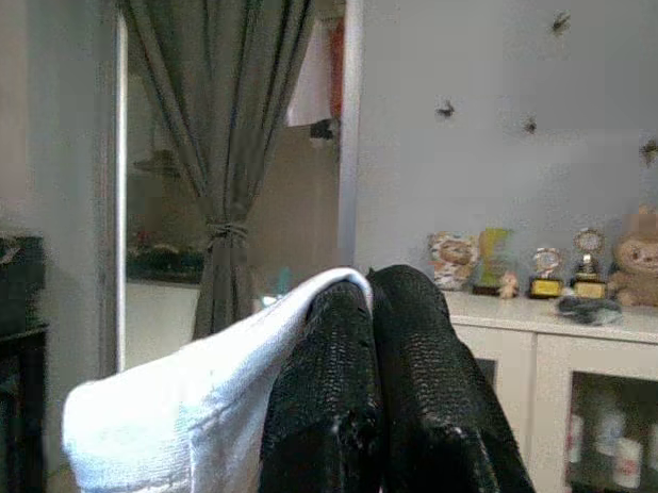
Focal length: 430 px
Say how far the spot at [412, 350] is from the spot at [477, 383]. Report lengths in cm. 1.0
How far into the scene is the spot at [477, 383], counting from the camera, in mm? 61
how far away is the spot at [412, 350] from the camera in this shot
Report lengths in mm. 65
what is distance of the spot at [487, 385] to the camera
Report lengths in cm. 6.3
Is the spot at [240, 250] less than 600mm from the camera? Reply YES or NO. NO.
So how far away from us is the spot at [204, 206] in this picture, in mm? 1300
